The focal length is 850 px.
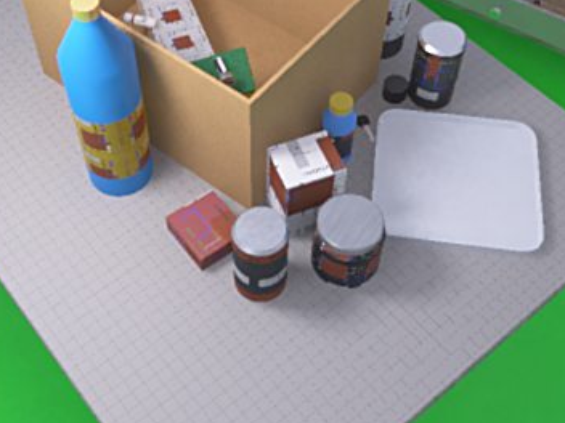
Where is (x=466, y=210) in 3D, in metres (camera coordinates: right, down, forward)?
(0.243, -0.002, 1.132)

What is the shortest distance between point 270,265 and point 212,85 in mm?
216

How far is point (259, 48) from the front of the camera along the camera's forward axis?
50.66 inches

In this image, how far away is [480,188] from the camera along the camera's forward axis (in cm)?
115.2

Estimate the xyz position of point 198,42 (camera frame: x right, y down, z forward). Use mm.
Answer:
(-121, -242, 1198)

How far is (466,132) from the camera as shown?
3.954 ft

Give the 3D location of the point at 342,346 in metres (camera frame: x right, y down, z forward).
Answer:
(0.071, 0.160, 1.025)

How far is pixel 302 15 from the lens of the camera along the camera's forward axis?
4.117 feet

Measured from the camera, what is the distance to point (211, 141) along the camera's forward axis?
1063 millimetres

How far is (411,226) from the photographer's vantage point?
43.95 inches

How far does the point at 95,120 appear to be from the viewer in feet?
3.284

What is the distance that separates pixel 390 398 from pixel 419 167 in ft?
1.090

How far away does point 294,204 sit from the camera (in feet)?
3.423

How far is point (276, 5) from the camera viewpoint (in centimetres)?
127.8
